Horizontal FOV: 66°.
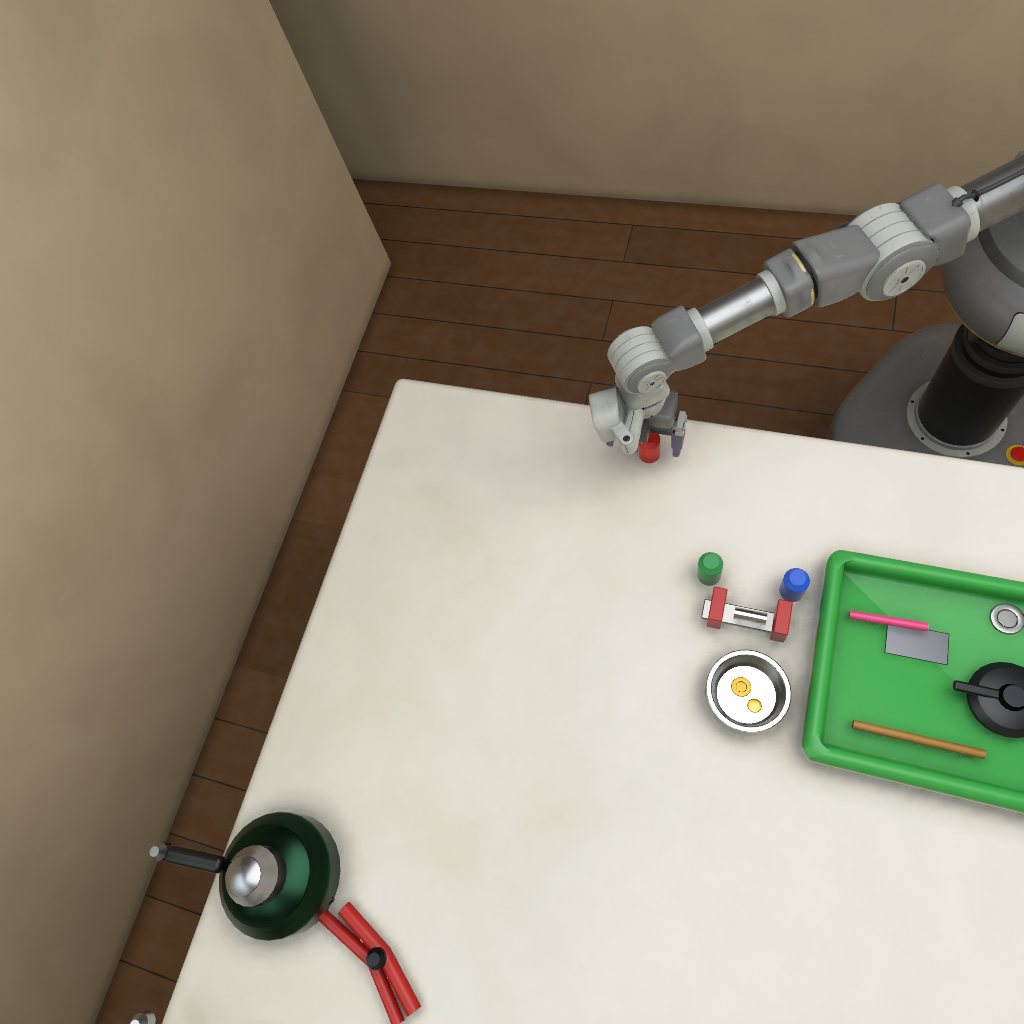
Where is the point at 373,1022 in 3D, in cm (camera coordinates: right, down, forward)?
(-18.2, 67.1, 104.2)

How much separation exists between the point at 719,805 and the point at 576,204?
194.7 centimetres

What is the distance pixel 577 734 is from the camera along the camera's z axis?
3.740 feet

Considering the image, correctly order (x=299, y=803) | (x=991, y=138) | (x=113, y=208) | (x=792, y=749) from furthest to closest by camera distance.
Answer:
(x=991, y=138) → (x=113, y=208) → (x=299, y=803) → (x=792, y=749)

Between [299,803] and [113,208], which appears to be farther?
[113,208]

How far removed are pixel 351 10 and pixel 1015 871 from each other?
2332mm

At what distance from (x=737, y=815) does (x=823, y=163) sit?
1.804 m

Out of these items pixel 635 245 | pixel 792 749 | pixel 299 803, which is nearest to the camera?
pixel 792 749

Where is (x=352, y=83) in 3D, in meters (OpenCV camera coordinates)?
(-0.465, -1.249, 2.310)

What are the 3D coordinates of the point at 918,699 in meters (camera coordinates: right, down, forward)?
(0.548, 0.253, 1.068)

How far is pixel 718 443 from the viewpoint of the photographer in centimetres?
127.9

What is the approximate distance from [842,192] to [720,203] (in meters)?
0.337

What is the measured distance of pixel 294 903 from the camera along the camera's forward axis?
1054 millimetres

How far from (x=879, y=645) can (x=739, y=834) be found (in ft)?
1.065

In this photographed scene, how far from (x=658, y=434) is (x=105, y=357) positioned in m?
1.026

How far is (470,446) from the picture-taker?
53.49 inches

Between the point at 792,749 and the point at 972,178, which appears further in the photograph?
the point at 972,178

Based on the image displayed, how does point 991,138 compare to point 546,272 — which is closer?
point 991,138

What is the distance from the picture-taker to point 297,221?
198.2cm

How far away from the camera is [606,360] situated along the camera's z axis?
222.5 cm

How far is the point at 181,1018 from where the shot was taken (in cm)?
108.5

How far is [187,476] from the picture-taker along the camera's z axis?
175.4 cm

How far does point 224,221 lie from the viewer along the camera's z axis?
5.651 ft
